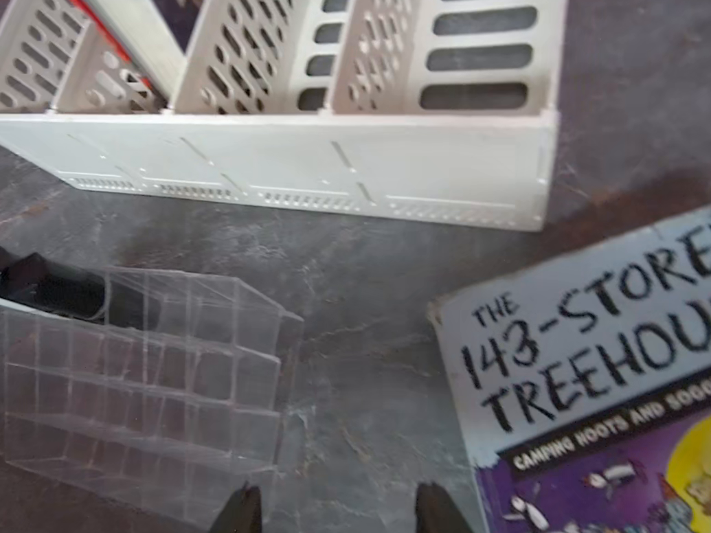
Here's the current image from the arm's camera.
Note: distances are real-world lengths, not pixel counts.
What's the length of the vector from point (584, 91) to point (350, 150)?
It's about 136 mm.
Check: point (350, 150) nearer than 300 mm to camera?
Yes
If I'm looking through this camera, how far away is point (159, 15)?
Close to 199 mm.
which is deeper point (419, 339) or point (540, 120)
Farther: point (419, 339)
I need to know if point (584, 91) is closer than 300 mm to the camera.
Yes
Please tell me the depth of point (99, 532) as seen from the camera.
About 256 mm.
Could you tell me how far apart point (251, 47) and point (99, 532) really are?
About 269 mm, straight-line.
Camera-to-point (251, 47) range?
257 mm.
